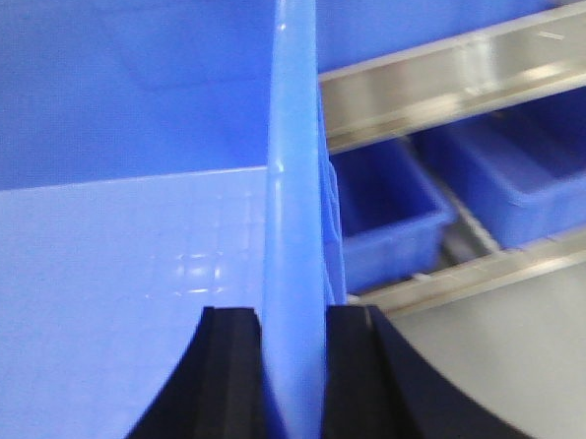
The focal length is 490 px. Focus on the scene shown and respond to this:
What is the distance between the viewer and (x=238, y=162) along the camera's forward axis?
1.052ft

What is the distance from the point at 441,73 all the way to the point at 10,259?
450 millimetres

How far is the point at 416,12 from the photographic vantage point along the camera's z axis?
18.81 inches

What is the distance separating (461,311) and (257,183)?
32.87 inches

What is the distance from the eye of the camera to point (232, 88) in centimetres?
29.8

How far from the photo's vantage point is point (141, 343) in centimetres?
28.4

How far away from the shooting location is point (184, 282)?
297 millimetres

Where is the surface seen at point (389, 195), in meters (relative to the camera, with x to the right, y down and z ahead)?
(0.202, -0.051, 1.028)

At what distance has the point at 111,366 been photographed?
28.0cm

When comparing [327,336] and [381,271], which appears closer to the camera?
[327,336]

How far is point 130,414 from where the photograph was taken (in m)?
0.268

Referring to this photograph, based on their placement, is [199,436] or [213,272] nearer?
[199,436]

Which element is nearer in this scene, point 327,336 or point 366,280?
point 327,336

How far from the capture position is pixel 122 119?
29.2 centimetres

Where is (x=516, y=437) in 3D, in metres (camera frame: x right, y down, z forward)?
(0.030, 0.029, 0.067)

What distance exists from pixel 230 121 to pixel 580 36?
0.449 m

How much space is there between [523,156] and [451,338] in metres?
0.405
